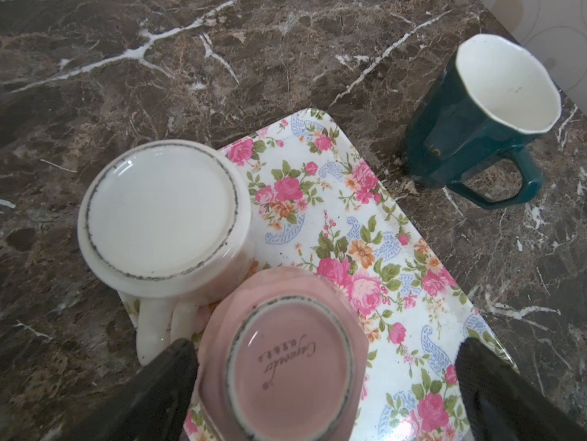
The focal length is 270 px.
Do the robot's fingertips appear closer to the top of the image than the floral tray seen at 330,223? No.
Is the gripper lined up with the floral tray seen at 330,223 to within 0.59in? no
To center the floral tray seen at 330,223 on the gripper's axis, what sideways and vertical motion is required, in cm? The alignment correction needed for the floral tray seen at 330,223 in the gripper's own frame is 0.7cm to the right and 3.5cm down.
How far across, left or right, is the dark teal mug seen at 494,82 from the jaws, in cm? For the fingers to line up with the dark teal mug seen at 494,82, the hand should shift 13.7cm to the right.
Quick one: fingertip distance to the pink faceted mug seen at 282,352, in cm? The pink faceted mug seen at 282,352 sits 1.6cm from the gripper's fingertips.
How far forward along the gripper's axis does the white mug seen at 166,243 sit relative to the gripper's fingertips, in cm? The forward distance from the fingertips along the gripper's pointing direction to the white mug seen at 166,243 is 4.8cm.
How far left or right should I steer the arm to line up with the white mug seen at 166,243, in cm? For the fingers to line up with the white mug seen at 166,243, the hand should shift 7.7cm to the left.
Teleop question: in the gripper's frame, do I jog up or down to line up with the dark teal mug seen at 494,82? For pointing at the dark teal mug seen at 494,82, the required vertical shift in the end effector's frame is up.
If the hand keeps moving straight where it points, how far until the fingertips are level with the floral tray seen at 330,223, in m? Along the gripper's pointing direction, the floral tray seen at 330,223 lies ahead of the fingertips by 0.146m.
